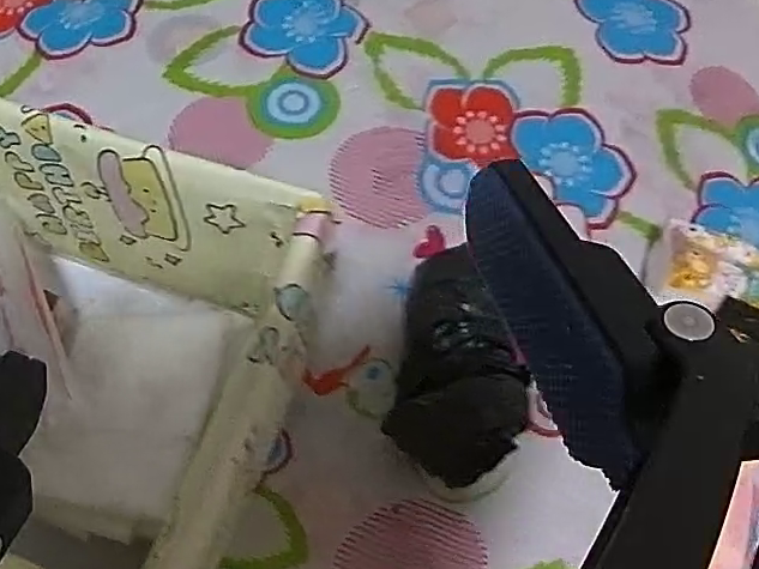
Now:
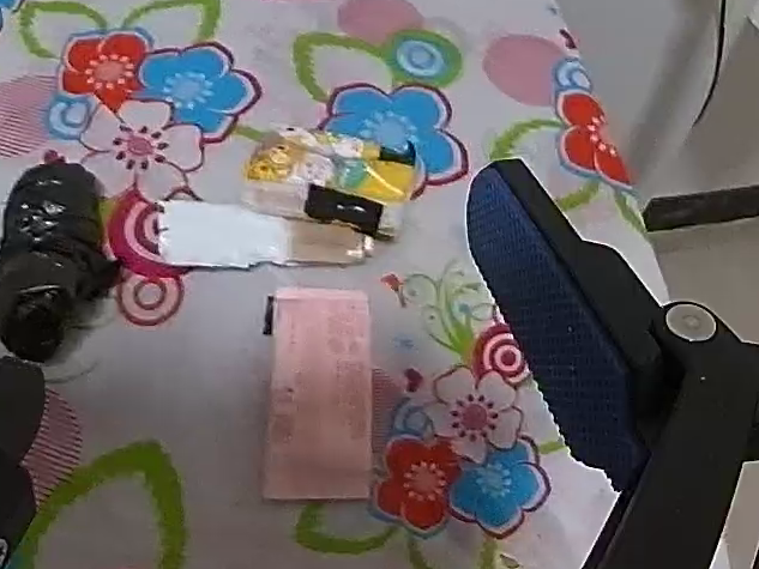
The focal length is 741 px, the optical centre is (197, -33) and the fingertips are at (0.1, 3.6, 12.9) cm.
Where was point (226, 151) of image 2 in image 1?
[611, 240]
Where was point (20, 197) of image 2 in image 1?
[442, 297]
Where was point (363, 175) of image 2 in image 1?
out of view
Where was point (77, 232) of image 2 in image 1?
[501, 341]
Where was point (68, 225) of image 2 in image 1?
[492, 333]
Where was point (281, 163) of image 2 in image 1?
[700, 271]
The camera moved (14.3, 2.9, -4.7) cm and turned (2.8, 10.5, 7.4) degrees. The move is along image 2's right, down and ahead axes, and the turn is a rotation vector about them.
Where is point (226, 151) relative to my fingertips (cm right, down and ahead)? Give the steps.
In image 1: (611, 240)
Lens distortion: too large to triangulate
Estimated depth ≈ 37.0 cm
Right of the camera ≈ 1.5 cm
Down from the camera ≈ 9.4 cm
Offset = (right, down, depth) − fingertips = (1.5, 9.4, 37.0) − (0.1, 3.6, 12.9) = (1.4, 5.8, 24.1) cm
Between the fingers? no
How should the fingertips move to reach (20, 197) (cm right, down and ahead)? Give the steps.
In image 1: (442, 297)
Lens distortion: too large to triangulate
Estimated depth ≈ 31.9 cm
Right of the camera ≈ -8.0 cm
Down from the camera ≈ 10.5 cm
Offset = (right, down, depth) − fingertips = (-8.0, 10.5, 31.9) − (0.1, 3.6, 12.9) = (-8.1, 6.9, 19.0) cm
Between the fingers? no
